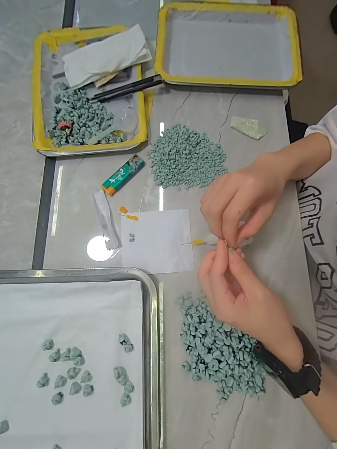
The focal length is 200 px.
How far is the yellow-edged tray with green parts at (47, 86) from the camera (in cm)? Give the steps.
Edge pixels: (89, 28), (89, 153)
Real span ≈ 22.2 cm
Span in pixels = 153 − 28 = 125 px
Distance = focal length × real span ÷ span in pixels = 200 × 22.2 ÷ 125 = 35.5 cm
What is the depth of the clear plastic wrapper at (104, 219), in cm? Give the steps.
Edge pixels: (98, 191), (114, 249)
Real span ≈ 9.7 cm
Span in pixels = √((114 − 98)² + (249 − 191)²) = 60 px
Distance = focal length × real span ÷ span in pixels = 200 × 9.7 ÷ 60 = 32.3 cm
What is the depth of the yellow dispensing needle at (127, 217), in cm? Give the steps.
Edge pixels: (118, 214), (138, 219)
Real span ≈ 3.1 cm
Span in pixels = √((138 − 118)² + (219 − 214)²) = 21 px
Distance = focal length × real span ÷ span in pixels = 200 × 3.1 ÷ 21 = 29.5 cm
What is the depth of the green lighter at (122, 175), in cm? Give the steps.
Edge pixels: (105, 192), (141, 158)
Real span ≈ 8.1 cm
Span in pixels = √((141 − 105)² + (192 − 158)²) = 50 px
Distance = focal length × real span ÷ span in pixels = 200 × 8.1 ÷ 50 = 32.4 cm
